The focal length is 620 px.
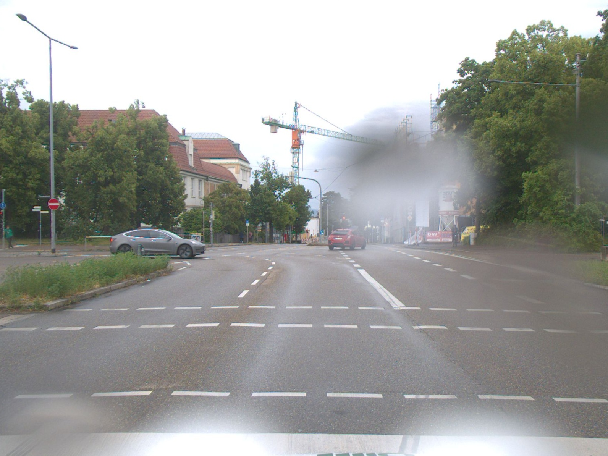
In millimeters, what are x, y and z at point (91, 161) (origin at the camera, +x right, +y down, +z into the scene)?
(-17418, -5190, 51543)

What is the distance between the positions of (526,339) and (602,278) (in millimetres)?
9908

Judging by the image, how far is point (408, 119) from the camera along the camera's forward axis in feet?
260

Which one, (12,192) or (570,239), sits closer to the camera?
(570,239)

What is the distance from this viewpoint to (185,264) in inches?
1014

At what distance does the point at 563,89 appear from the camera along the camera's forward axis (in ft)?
133

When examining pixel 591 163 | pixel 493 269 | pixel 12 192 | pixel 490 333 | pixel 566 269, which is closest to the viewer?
pixel 490 333

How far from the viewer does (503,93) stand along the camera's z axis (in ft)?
138

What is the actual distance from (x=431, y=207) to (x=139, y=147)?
36642 millimetres

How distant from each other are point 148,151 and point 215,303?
5138cm

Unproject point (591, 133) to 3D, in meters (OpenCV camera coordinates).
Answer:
(17.95, -5.65, 37.73)

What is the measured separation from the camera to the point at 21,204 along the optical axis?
52.1 m

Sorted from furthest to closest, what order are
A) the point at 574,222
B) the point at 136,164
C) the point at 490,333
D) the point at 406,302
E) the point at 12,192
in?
the point at 136,164 → the point at 12,192 → the point at 574,222 → the point at 406,302 → the point at 490,333

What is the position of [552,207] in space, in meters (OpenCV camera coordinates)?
(14.82, -1.17, 36.19)

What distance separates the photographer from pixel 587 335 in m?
9.05

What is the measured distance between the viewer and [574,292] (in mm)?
15274

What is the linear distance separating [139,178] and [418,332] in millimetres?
55626

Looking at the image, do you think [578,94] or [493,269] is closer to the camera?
[493,269]

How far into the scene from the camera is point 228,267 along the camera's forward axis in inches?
927

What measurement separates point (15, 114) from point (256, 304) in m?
48.9

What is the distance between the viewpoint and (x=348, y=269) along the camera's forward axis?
74.6ft

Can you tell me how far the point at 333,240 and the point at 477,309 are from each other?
30.9m

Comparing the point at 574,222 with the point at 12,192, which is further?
the point at 12,192
